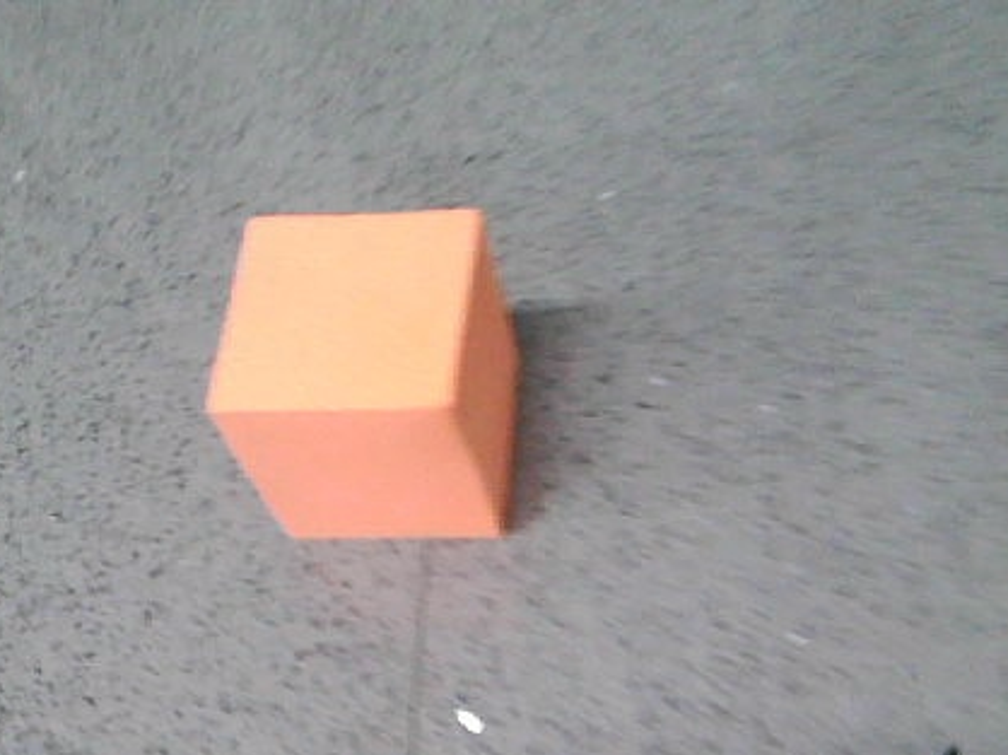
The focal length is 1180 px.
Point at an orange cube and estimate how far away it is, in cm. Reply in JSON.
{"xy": [365, 377], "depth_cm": 27.7}
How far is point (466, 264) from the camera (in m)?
0.290
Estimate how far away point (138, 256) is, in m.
0.392
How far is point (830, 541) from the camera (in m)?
0.307
